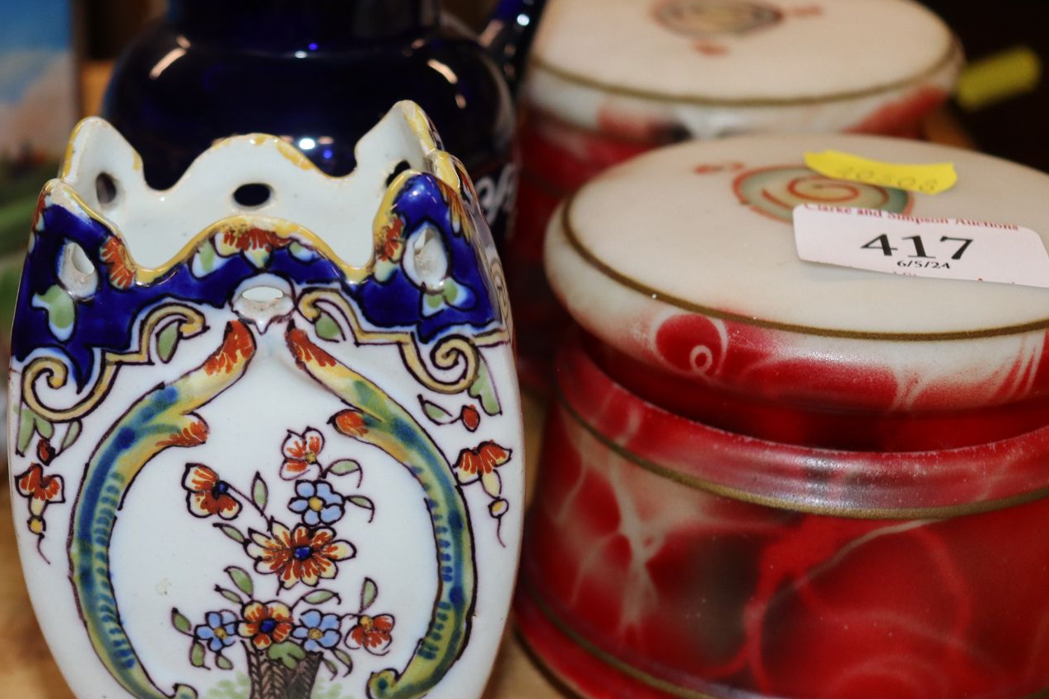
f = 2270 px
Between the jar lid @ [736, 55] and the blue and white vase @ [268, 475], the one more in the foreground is the blue and white vase.
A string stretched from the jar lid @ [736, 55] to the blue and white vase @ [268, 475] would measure 21cm.
